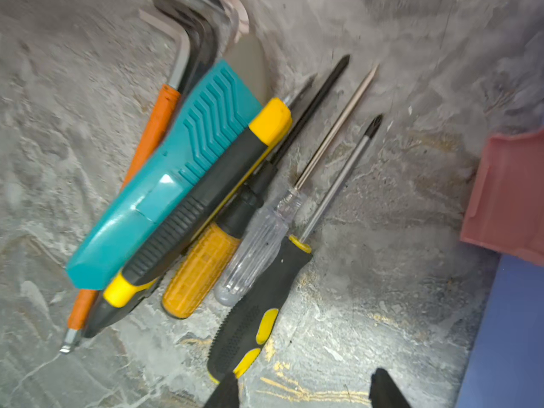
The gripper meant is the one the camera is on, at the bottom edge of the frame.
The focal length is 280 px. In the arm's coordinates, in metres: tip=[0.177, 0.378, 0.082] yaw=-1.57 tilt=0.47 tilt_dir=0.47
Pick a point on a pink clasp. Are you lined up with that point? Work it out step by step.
Pink clasp: pixel (525, 190)
Going straight down, the gripper lands at: (324, 313)
Offset right in the picture ~ 0.083 m
Offset up in the picture ~ 0.063 m
Picture right, in the arm's axes = (cos(yaw), sin(yaw)) = (cos(-1.57), sin(-1.57)) = (0.001, -1.000)
Picture up, in the arm's axes = (-sin(yaw), cos(yaw)) = (1.000, 0.001)
Move = offset right * picture right + offset up * picture up = 0.083 * (0.001, -1.000) + 0.063 * (1.000, 0.001) = (0.063, -0.083) m
Goal = tip + move = (0.177, 0.378) + (0.063, -0.083) = (0.240, 0.295) m
Distance to move = sqrt(0.063**2 + (-0.083)**2) = 0.104 m
Lined up (within 0.02 m)? 0.104 >= 0.02, so no
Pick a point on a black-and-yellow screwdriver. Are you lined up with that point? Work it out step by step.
Black-and-yellow screwdriver: pixel (253, 311)
Going straight down, the gripper lands at: (324, 313)
Offset right in the picture ~ -0.035 m
Offset up in the picture ~ 0.006 m
Picture right, in the arm's axes = (cos(yaw), sin(yaw)) = (cos(-1.57), sin(-1.57)) = (0.001, -1.000)
Picture up, in the arm's axes = (-sin(yaw), cos(yaw)) = (1.000, 0.001)
Move = offset right * picture right + offset up * picture up = -0.035 * (0.001, -1.000) + 0.006 * (1.000, 0.001) = (0.006, 0.035) m
Goal = tip + move = (0.177, 0.378) + (0.006, 0.035) = (0.183, 0.413) m
Distance to move = sqrt(0.006**2 + 0.035**2) = 0.036 m
Lined up (within 0.02 m)? 0.036 >= 0.02, so no
